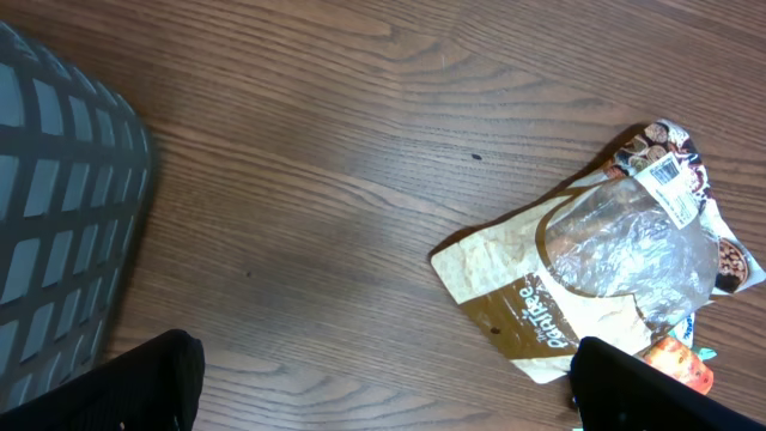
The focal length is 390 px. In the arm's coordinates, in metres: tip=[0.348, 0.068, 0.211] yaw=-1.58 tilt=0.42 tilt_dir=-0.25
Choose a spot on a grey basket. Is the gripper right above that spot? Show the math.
Grey basket: at (76, 145)
Going straight down, the gripper lands at: (355, 243)
Offset right in the image ~ -0.135 m
Offset up in the image ~ 0.062 m
Image right, in the arm's axes = (cos(yaw), sin(yaw)) = (cos(-1.58), sin(-1.58)) = (-0.009, -1.000)
Image up, in the arm's axes = (-sin(yaw), cos(yaw)) = (1.000, -0.009)
Move = offset right * image right + offset up * image up = -0.135 * (-0.009, -1.000) + 0.062 * (1.000, -0.009) = (0.063, 0.134) m
New position = tip + move = (0.348, 0.068) + (0.063, 0.134) = (0.411, 0.202) m
Distance to move = sqrt(0.063**2 + 0.134**2) = 0.148 m
Lined up (within 0.02 m)? 0.148 >= 0.02, so no
